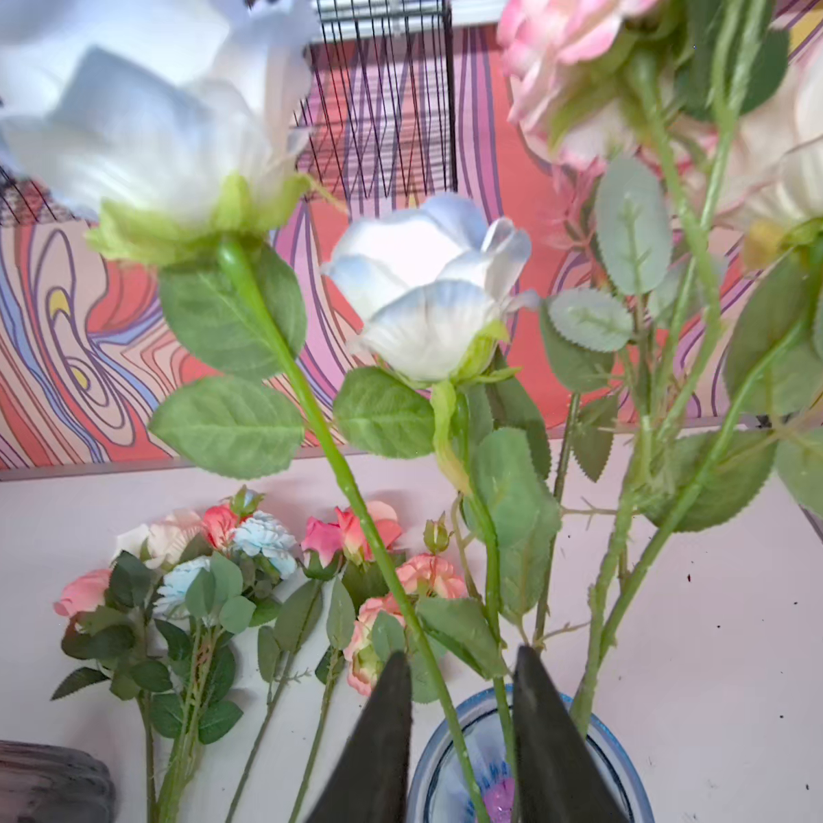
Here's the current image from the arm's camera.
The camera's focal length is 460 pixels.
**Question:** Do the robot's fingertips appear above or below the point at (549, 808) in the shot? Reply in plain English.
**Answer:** In the shot, the robot's fingertips are above the point at (549, 808).

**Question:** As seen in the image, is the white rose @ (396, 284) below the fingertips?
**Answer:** No.

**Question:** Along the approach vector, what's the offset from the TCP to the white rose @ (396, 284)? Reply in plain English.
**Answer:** The remaining forward travel before the fingers are even with the white rose @ (396, 284) is 50 mm.

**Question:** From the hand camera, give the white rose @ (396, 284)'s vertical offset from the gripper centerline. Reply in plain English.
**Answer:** To line the gripper up with the white rose @ (396, 284) in its own frame, it must move 63 mm up.

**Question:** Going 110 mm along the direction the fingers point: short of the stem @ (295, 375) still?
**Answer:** no

